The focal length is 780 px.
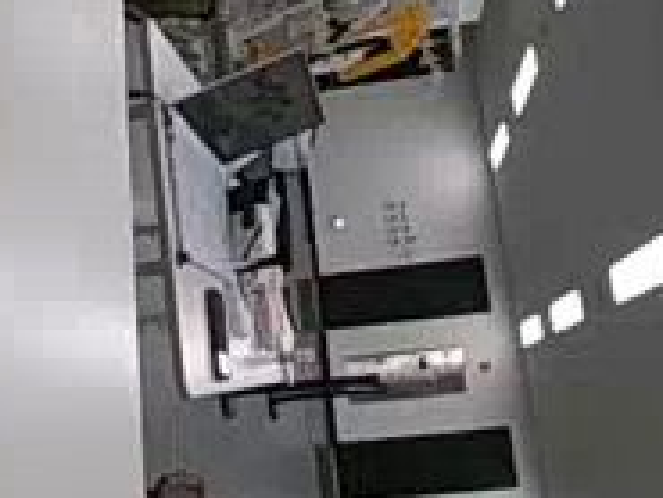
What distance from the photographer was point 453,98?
27.486ft

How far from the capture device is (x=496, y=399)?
8.50 metres

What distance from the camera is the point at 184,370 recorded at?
1.14m

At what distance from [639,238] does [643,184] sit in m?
0.38

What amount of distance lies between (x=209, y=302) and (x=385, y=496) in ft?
25.29

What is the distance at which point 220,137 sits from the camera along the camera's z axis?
1.41 metres

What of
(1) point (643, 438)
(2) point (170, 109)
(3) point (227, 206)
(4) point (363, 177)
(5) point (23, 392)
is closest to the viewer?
(5) point (23, 392)

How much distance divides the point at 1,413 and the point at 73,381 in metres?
0.09

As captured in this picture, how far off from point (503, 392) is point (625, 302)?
3065 mm

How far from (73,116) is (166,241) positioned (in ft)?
1.98

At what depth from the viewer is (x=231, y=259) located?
4.915 feet

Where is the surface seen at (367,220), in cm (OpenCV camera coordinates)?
(36.2, -31.0, 840.6)

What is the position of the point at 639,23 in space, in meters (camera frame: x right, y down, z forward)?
(1.816, -1.344, 4.744)

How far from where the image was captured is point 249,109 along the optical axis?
133.1cm

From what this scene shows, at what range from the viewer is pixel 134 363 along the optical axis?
1.948 ft

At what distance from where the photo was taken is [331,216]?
8391 mm

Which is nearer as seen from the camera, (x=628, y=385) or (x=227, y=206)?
(x=227, y=206)

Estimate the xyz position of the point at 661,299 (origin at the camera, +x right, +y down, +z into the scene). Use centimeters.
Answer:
(203.1, 31.0, 499.7)

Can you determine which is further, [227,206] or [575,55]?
[575,55]

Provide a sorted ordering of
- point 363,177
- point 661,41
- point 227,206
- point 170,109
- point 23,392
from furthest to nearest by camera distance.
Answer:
point 363,177 > point 661,41 > point 227,206 > point 170,109 > point 23,392

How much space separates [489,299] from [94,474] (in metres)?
8.12

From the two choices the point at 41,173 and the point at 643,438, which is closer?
the point at 41,173

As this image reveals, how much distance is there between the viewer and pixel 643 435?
5612mm
